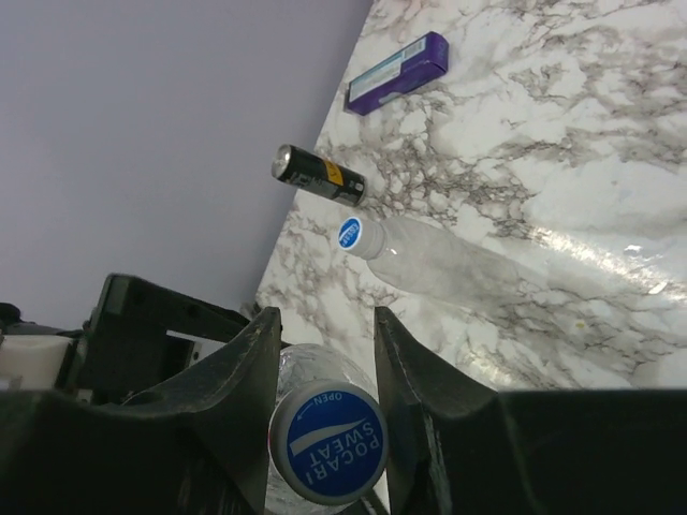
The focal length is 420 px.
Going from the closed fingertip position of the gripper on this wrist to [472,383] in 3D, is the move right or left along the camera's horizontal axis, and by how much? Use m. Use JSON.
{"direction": "right", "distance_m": 0.030}

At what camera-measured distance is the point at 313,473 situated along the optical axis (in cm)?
9.7

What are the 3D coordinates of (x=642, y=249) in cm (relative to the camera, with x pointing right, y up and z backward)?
(25.4, 0.9, -35.8)

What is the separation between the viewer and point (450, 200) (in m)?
0.541

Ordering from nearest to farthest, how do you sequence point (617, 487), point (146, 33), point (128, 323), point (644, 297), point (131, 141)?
point (617, 487)
point (128, 323)
point (644, 297)
point (146, 33)
point (131, 141)

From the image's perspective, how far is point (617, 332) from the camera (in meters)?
0.360

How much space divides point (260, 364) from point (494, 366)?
0.397m

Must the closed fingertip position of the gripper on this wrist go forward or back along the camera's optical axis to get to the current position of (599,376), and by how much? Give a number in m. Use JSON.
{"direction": "forward", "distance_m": 0.216}

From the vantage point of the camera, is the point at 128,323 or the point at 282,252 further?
the point at 282,252

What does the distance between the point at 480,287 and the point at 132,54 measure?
25.87 inches

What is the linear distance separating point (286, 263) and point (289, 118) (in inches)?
11.50

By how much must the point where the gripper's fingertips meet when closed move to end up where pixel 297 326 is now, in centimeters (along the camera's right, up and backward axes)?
(-8.3, -10.3, -62.5)

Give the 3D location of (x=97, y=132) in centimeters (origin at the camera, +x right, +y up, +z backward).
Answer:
(-42.0, 21.5, -70.3)

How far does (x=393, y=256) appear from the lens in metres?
0.346

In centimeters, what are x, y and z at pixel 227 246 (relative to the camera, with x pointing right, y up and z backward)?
(-25.4, 2.9, -89.8)

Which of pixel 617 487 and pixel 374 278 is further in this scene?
pixel 374 278

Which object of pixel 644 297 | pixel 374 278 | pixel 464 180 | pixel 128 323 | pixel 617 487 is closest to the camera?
pixel 617 487

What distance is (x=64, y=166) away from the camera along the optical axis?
0.701 metres

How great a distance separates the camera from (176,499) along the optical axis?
0.198 ft

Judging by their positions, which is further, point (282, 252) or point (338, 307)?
point (282, 252)

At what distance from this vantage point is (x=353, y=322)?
2.131ft

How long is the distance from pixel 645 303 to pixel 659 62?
0.218 metres

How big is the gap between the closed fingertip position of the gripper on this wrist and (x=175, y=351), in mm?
173

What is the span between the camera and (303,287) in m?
0.787

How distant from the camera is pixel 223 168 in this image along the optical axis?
2.715 ft

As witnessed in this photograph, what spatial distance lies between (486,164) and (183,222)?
1.948 ft

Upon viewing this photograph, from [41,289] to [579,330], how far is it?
0.859 m
